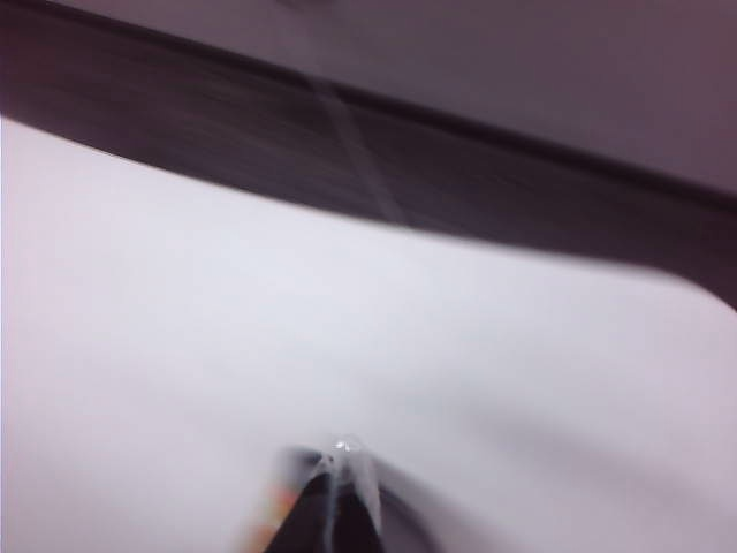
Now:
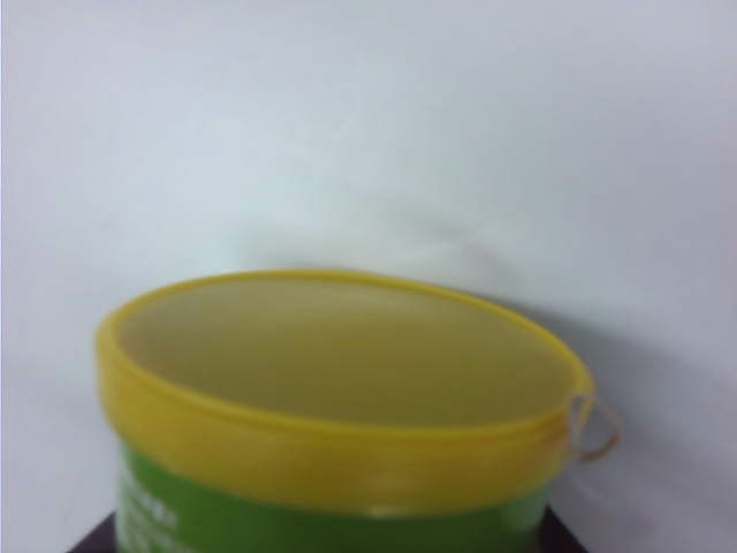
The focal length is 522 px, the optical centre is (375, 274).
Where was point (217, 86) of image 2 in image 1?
[84, 264]
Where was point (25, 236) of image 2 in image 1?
out of view
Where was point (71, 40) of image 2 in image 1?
[30, 251]
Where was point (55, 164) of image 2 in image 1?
[15, 302]
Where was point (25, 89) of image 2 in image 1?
[8, 272]
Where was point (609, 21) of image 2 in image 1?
[219, 231]
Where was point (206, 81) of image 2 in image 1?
[80, 263]
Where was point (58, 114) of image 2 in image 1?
[19, 281]
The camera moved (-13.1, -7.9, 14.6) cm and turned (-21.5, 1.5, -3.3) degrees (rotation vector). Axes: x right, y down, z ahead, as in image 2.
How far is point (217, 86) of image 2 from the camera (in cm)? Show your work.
Same point in image 1: (84, 264)
Lens distortion: small
Without the rotation = (84, 264) rotated by (21.5, -1.5, 3.3) degrees = (45, 35)
Parallax in x = 45 - 217 = -172 px
Pixels from centre = 45 - 375 = -330 px
Depth = (focal length * move right - pixels from centre * move ahead) / parallax = (522 * (-13.1) - (-330) * 14.6) / (-172) = (-6838.2 - (-4818)) / (-172) = -2020.2 / (-172) = 11.7 cm
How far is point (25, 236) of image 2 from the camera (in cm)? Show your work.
Same point in image 1: out of view, so can't triangulate
Depth ≈ 14.1 cm
